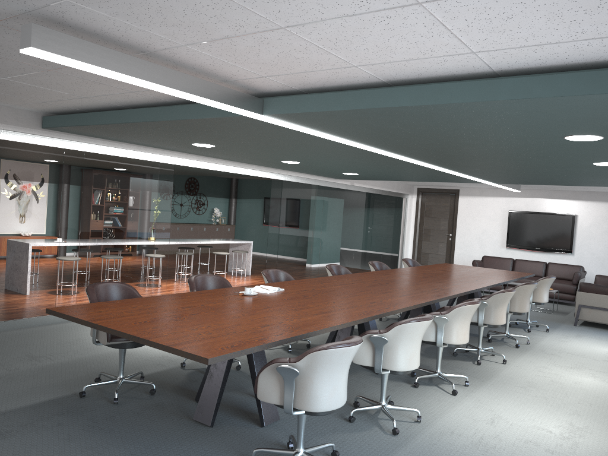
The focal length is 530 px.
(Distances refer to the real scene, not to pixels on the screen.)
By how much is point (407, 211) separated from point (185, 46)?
1053cm

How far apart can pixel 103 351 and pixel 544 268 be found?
28.3 feet

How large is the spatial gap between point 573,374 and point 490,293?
563 cm

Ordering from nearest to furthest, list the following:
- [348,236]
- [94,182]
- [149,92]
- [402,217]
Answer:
[149,92], [94,182], [348,236], [402,217]

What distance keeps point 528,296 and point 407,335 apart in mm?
3339

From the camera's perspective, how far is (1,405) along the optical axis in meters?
3.42

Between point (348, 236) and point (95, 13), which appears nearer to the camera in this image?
point (95, 13)

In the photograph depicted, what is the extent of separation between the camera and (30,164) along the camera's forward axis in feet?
17.5

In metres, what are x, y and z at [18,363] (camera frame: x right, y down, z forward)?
(-2.31, 1.10, 4.26)

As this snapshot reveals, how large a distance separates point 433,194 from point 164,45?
10572mm

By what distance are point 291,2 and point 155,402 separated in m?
2.82

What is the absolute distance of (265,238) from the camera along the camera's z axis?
50.8 feet

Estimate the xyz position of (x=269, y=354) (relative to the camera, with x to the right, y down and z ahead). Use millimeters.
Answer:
(-328, 1214, 5065)

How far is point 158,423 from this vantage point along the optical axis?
10.9 ft

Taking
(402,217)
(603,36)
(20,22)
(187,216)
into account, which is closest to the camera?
(603,36)

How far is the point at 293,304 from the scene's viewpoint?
12.7 feet

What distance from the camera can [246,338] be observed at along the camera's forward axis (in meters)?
2.77

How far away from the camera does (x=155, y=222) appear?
262 inches

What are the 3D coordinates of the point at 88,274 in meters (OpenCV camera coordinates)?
(-2.44, 0.53, 5.94)

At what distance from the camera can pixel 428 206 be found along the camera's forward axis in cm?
1264

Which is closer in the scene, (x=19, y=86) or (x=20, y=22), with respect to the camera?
(x=20, y=22)

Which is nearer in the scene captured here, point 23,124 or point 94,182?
point 23,124

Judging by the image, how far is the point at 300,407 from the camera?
104 inches
